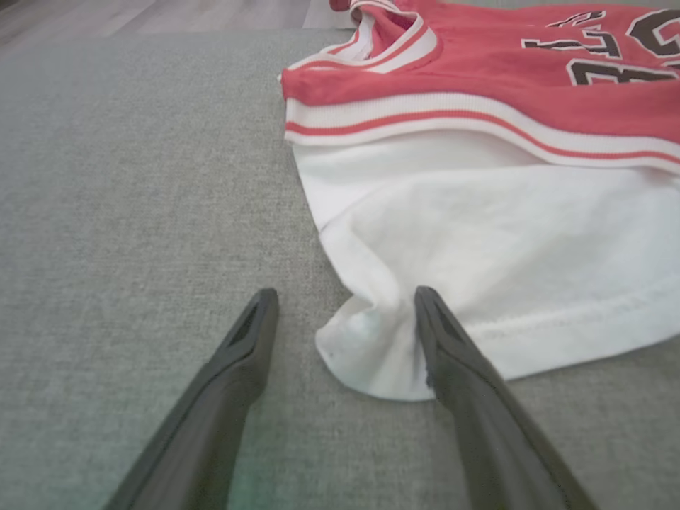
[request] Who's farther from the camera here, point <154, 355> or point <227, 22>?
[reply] point <227, 22>
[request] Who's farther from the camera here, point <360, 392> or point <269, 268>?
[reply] point <269, 268>
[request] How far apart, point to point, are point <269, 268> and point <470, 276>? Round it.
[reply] ~6 centimeters
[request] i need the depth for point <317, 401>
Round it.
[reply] ~9 centimeters
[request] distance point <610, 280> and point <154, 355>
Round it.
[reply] ~14 centimeters
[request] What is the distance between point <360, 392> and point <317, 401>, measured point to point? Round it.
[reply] ~1 centimeter
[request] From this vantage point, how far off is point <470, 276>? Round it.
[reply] ~10 centimeters
